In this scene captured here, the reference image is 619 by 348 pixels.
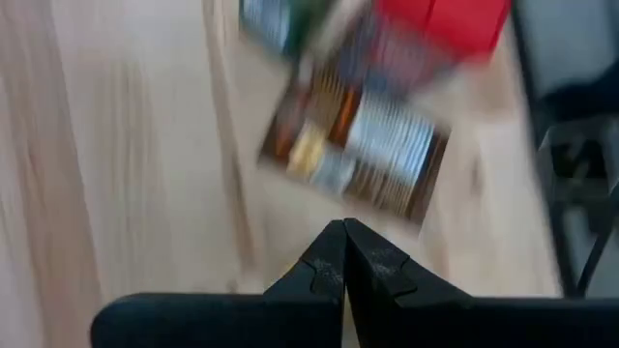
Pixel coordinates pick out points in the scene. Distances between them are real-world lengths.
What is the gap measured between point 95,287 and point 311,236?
0.415ft

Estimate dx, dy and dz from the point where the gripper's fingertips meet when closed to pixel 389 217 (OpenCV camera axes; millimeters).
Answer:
(44, 10, 109)

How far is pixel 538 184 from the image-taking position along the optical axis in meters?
0.25

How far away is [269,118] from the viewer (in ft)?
0.66

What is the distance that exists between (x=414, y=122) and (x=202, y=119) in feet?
0.48

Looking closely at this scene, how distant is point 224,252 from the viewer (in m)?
0.19

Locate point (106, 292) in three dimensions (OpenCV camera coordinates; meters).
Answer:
(-0.114, 0.065, 0.173)

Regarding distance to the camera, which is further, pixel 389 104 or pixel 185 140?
pixel 389 104

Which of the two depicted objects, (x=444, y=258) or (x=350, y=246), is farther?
(x=444, y=258)

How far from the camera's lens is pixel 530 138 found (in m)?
0.25

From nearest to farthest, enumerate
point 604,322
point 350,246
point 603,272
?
point 604,322, point 350,246, point 603,272

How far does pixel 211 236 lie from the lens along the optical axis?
7.43 inches

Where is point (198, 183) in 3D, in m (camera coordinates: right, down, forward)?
(-0.068, 0.004, 0.188)

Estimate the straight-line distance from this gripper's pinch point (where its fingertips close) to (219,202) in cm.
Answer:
10.5

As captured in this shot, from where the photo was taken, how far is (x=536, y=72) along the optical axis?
0.843ft

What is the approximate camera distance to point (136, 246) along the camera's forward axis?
0.18 m

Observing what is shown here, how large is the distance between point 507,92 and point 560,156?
0.06 metres

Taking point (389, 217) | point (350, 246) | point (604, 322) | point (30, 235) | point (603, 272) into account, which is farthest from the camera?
point (603, 272)

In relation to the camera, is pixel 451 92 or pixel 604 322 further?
pixel 451 92

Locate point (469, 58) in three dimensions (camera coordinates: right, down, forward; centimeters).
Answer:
(7.7, -5.8, 15.1)

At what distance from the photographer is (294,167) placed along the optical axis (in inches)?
8.02

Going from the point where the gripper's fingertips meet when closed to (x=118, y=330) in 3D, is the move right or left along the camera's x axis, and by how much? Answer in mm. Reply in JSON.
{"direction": "left", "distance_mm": 32}

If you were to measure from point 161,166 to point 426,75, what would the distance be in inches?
6.38

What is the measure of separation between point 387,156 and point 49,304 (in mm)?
218

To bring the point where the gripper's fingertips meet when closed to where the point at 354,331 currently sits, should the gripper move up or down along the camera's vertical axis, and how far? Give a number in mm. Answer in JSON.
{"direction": "down", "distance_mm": 83}

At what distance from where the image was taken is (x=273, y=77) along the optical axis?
0.668 feet

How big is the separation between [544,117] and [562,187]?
58 millimetres
